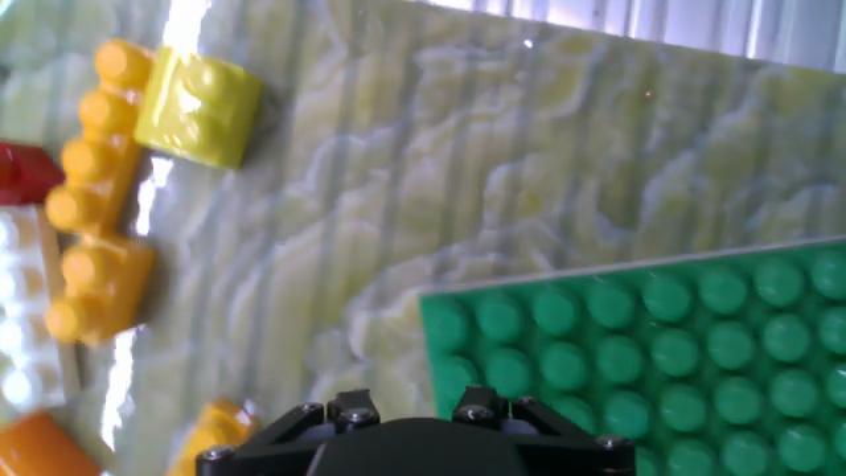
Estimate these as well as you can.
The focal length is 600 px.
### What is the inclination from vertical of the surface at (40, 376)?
47°

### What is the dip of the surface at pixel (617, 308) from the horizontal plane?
8°

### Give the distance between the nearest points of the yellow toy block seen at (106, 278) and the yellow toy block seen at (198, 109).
60 mm

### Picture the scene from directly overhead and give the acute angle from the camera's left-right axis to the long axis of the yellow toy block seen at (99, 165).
71°

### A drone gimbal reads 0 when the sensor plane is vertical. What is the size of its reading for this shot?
87°

